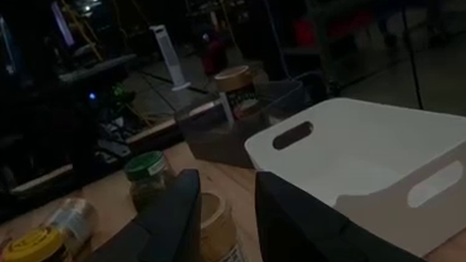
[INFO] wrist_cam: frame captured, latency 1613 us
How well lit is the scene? Dim, with a dark background
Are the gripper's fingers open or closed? Open, with a gap
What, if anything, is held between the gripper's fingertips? Nothing appears to be held
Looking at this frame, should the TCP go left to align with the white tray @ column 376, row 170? no
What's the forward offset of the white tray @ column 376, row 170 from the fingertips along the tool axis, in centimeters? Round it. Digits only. 30
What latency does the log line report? 1613 us
